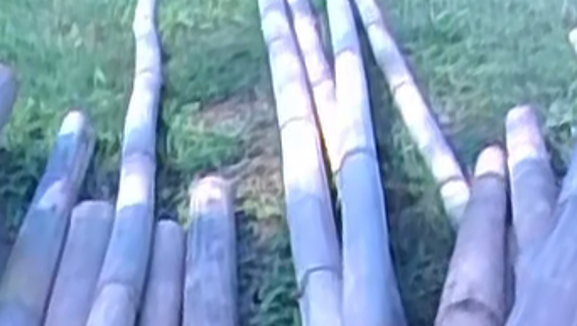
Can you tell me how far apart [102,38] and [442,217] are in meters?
0.961

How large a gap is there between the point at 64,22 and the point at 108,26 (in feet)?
0.313

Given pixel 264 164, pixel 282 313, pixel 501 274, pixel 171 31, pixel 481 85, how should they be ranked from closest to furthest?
1. pixel 501 274
2. pixel 282 313
3. pixel 264 164
4. pixel 481 85
5. pixel 171 31

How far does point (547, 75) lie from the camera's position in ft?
6.949

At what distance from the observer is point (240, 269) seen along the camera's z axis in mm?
1487

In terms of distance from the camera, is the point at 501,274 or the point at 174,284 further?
the point at 174,284

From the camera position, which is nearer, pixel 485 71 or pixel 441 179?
pixel 441 179

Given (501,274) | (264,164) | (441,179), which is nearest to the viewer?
(501,274)

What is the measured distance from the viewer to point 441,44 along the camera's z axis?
7.326 feet

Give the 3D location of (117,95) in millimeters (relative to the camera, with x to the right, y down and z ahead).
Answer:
(-309, -122, 2131)

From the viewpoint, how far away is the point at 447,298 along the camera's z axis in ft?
3.421

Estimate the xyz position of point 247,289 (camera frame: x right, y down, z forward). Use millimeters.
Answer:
(-50, 154, 1438)

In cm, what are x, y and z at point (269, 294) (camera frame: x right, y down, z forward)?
(-2.4, 16.0, 143.7)

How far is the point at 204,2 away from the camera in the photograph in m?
2.386

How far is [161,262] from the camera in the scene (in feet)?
4.605

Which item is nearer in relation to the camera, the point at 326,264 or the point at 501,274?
the point at 501,274

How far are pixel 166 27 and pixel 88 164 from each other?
2.012 feet

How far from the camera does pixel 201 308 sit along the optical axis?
1.371 meters

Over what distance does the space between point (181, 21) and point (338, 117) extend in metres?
0.680

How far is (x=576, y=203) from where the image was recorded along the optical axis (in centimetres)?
109.9

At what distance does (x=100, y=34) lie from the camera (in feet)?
7.486

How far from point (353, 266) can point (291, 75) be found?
81.9 centimetres

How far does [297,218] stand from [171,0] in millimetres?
1106
